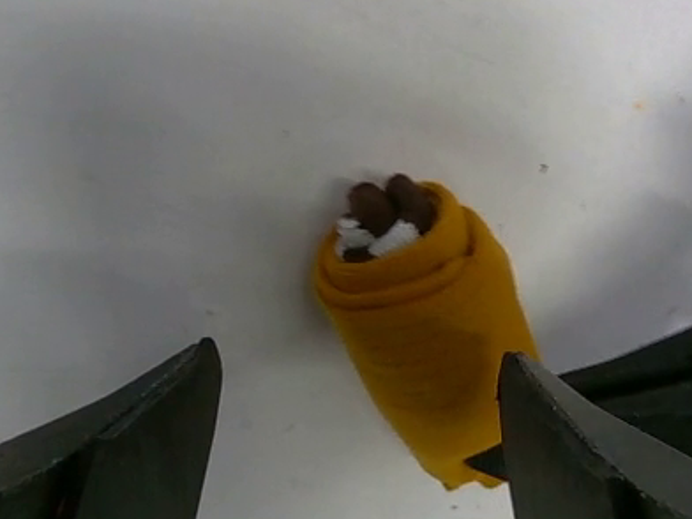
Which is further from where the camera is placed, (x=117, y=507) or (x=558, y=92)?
(x=558, y=92)

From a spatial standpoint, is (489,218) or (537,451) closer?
(537,451)

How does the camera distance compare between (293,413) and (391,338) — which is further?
(293,413)

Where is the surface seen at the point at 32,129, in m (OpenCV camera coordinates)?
(-0.064, -0.026, 0.145)

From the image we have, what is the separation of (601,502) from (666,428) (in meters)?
0.11

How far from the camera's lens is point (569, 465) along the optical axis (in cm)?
9.1

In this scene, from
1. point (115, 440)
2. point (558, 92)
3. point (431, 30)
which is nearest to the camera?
point (115, 440)

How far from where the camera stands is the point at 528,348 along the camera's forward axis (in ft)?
0.62

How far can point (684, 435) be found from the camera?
0.568 feet

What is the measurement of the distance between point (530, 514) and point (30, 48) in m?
0.13

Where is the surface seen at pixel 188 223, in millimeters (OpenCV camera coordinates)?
(-37, -8, 166)

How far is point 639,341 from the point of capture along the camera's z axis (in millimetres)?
268

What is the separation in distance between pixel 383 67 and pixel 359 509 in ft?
0.46

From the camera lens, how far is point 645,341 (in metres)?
0.27

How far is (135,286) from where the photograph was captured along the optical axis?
0.542 ft

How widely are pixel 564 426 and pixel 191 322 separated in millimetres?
105

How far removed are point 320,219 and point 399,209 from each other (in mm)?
21

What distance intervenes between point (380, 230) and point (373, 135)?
25 mm

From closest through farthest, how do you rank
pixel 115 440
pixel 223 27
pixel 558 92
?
pixel 115 440
pixel 223 27
pixel 558 92

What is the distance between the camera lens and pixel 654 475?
0.08 metres

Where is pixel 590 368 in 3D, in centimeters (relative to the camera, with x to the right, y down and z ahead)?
(7.1, 3.1, 19.6)

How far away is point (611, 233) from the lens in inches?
9.40

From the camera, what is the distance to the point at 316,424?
20.4cm
